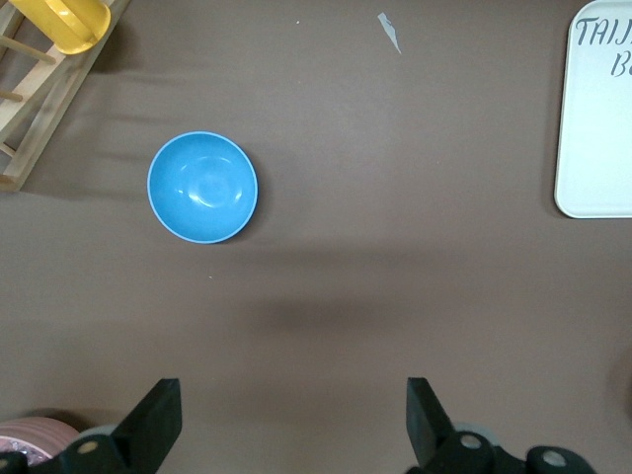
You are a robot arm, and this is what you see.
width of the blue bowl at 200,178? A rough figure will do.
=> About 13cm across.
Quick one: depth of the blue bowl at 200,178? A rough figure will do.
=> I'd estimate 50cm.
